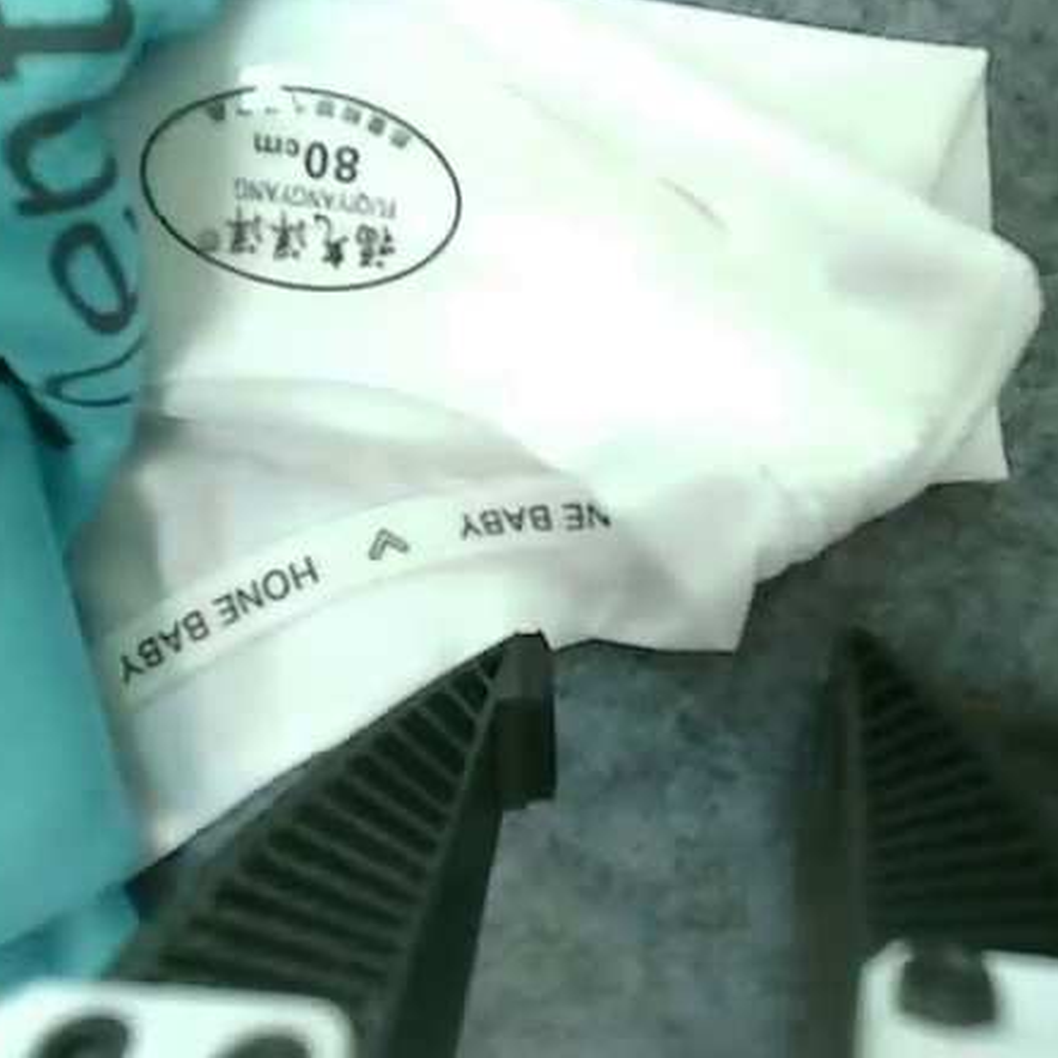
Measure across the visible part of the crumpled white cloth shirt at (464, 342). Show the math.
Real size ≈ 11.0 cm
Edges: (139, 430), (987, 203)
Size in pixels = √((987 - 139)² + (430 - 203)²) = 878 px
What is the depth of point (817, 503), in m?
0.12
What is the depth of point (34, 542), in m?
0.12
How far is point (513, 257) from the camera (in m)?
0.12
